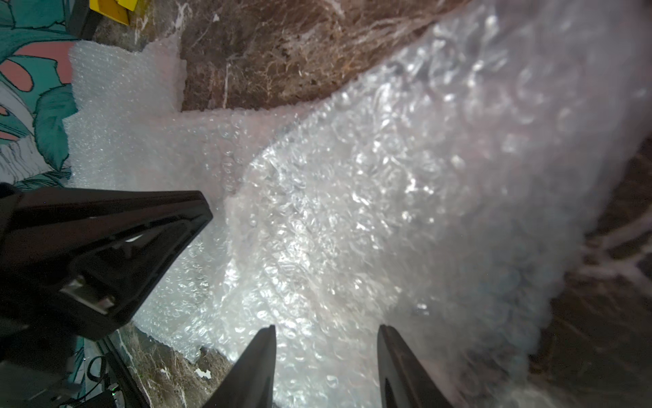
The distance from the fingertips to the bubble wrap at [478, 118] is 10.6 cm.
